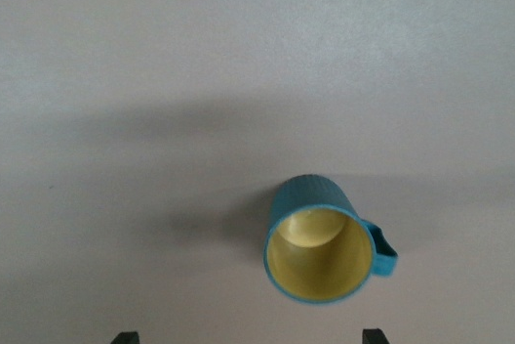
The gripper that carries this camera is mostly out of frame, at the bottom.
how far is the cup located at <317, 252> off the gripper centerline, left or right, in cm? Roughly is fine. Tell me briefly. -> Maybe 5 cm right.
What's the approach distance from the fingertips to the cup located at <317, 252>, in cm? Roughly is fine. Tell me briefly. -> Something like 20 cm.
